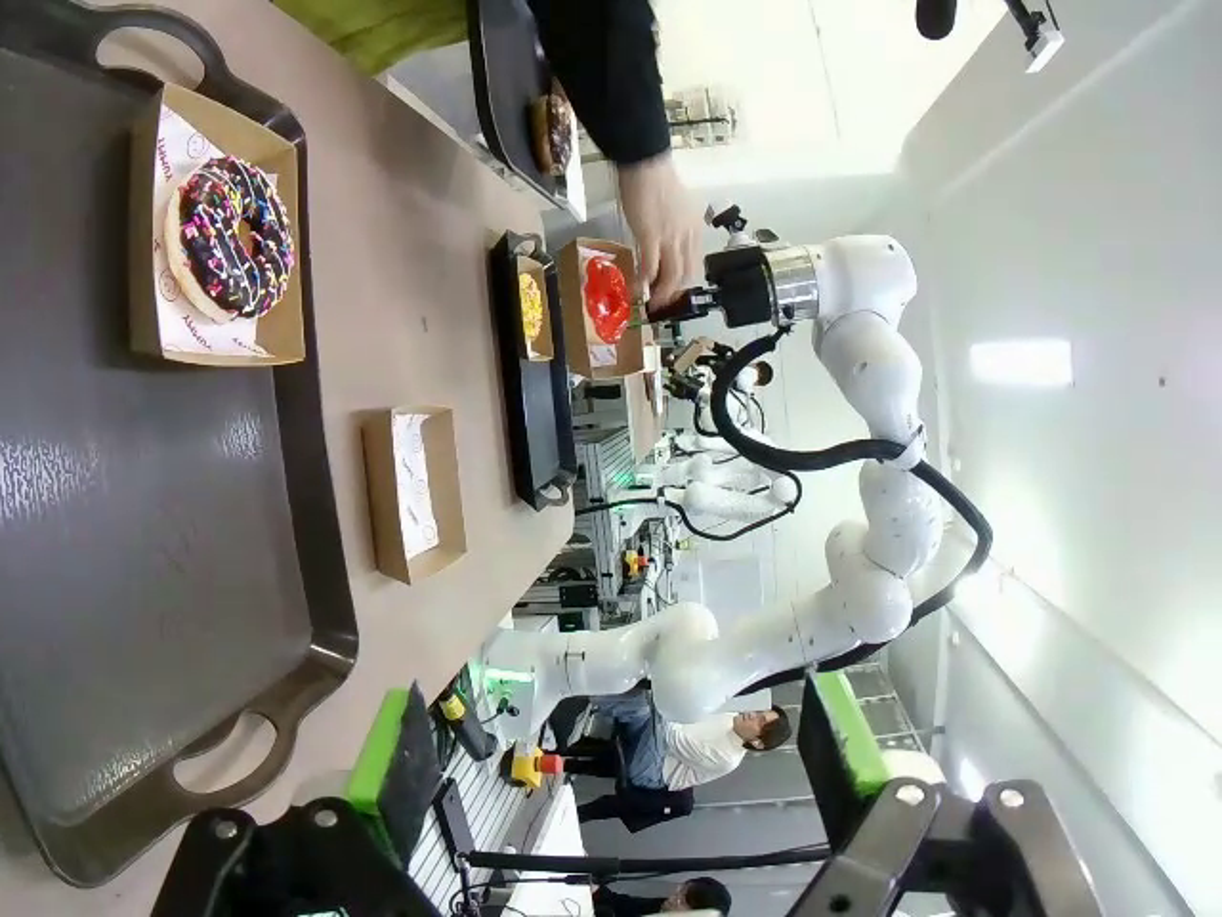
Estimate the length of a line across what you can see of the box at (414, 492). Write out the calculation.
Real size ≈ 15.0 cm
Opposite edges: (406, 409), (423, 577)
Size in pixels = √((423 - 406)² + (577 - 409)²) = 169 px
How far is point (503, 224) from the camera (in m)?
0.93
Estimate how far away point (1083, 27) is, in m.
1.90
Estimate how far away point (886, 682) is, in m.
5.06
